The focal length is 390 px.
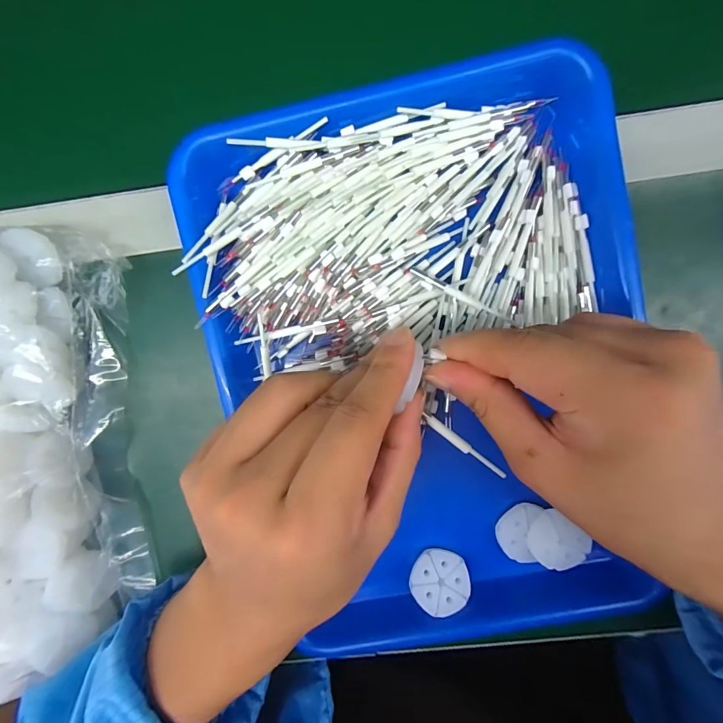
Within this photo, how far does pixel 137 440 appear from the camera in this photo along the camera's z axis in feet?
0.892

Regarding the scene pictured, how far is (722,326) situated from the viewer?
0.810 feet

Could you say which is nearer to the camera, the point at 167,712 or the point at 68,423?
the point at 167,712

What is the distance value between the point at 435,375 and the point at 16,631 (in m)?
0.307

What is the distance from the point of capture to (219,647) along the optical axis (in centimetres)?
18.6

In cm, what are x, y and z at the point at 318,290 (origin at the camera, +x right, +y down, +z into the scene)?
(-2.5, -4.2, 23.0)

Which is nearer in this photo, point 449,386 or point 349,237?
point 449,386

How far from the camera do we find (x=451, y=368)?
0.175 metres

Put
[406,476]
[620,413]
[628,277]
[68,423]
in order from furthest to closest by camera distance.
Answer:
[68,423], [628,277], [406,476], [620,413]

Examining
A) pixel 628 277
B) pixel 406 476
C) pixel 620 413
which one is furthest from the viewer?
pixel 628 277

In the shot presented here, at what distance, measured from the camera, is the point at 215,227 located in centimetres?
22.6

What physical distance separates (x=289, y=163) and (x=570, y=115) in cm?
16.3

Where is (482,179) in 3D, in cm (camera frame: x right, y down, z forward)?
(7.1, -10.7, 22.9)

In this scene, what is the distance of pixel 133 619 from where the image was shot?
8.35 inches

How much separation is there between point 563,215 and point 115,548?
35.8cm

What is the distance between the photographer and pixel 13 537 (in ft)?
0.777

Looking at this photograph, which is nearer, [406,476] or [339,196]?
[406,476]

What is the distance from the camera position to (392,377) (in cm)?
15.7

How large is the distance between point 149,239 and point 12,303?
3.50 inches

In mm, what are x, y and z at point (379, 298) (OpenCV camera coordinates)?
(11, -38, 233)

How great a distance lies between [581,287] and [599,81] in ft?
0.355

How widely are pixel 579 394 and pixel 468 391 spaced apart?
0.047 meters

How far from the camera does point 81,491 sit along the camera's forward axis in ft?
0.826
